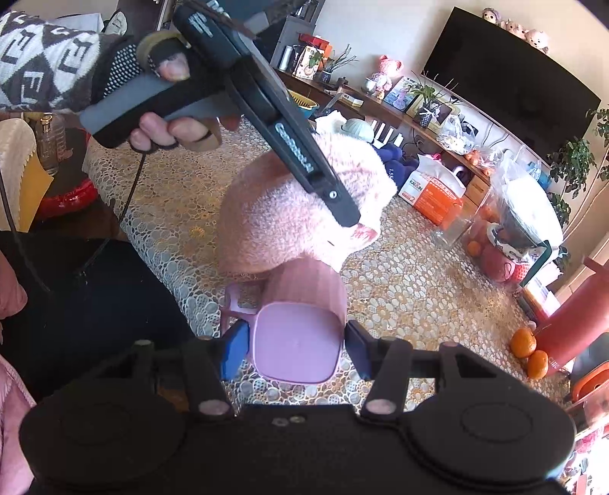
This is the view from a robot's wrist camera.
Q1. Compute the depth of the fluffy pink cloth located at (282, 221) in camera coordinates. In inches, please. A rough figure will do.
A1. 7

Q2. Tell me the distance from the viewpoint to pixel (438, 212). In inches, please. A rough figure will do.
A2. 21

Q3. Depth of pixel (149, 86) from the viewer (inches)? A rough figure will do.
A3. 5

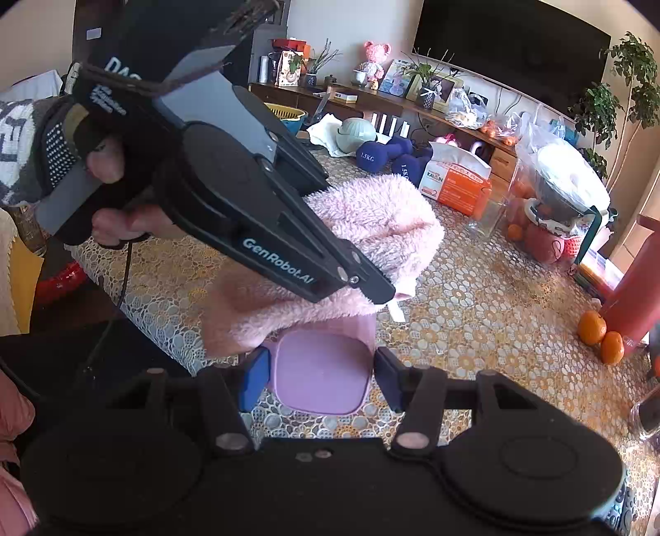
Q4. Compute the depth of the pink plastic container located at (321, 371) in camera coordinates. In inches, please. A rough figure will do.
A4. 5

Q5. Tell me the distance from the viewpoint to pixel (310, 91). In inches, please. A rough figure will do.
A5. 78

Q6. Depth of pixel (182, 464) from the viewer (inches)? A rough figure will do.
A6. 2

